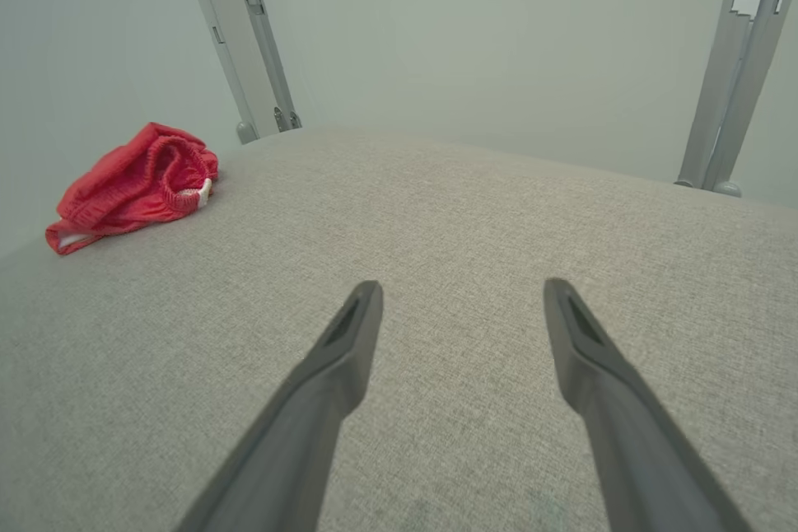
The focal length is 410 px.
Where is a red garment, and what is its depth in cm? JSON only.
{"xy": [137, 185], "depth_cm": 37.1}
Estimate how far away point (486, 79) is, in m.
0.739
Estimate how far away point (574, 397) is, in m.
0.084
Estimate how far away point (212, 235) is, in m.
0.344
